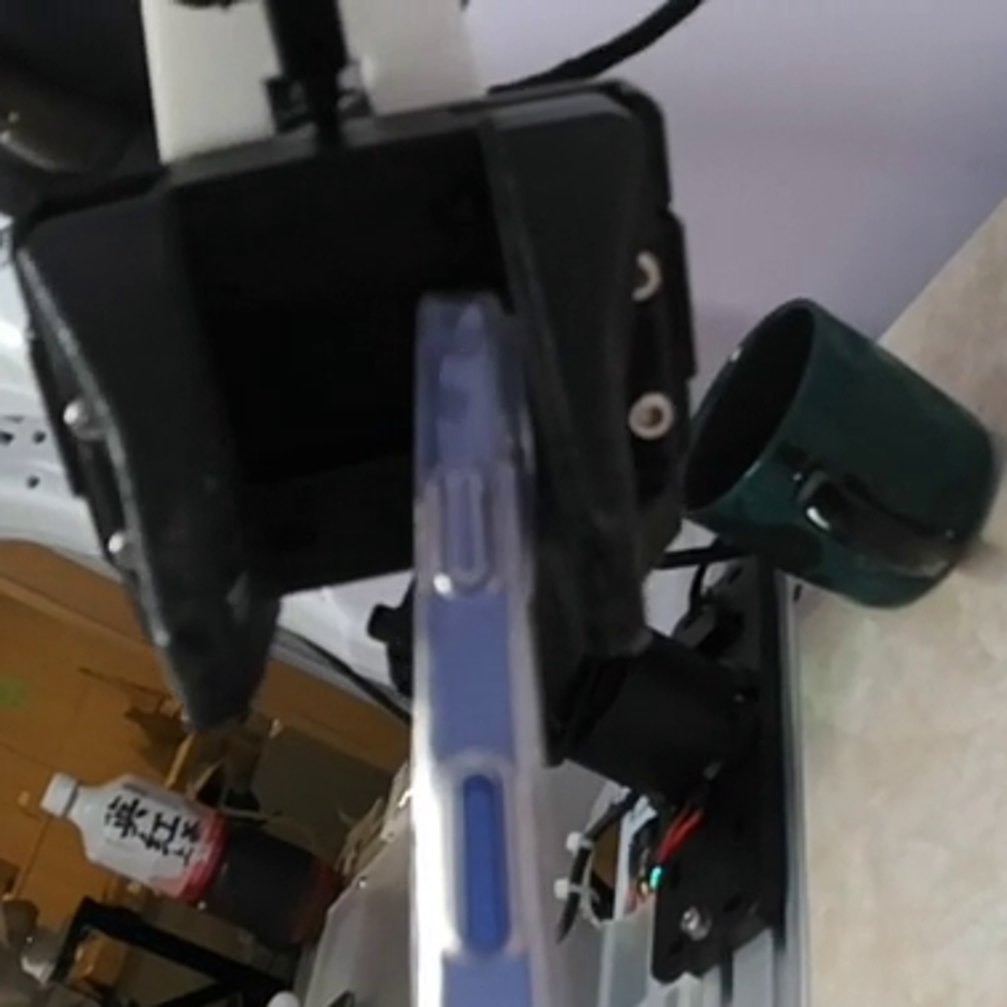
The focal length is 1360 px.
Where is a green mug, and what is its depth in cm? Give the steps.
Position in the image: (837, 467)
Opposite edges: (772, 564), (907, 369)
Size in pixels = √((907 − 772)² + (564 − 369)²) = 237 px
Physical size ≈ 8.2 cm
Depth = focal length × physical size / size in pixels = 1360 × 8.2 / 237 = 47.1 cm
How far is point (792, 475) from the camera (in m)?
0.435
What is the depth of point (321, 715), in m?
1.707
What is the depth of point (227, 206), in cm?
18.1
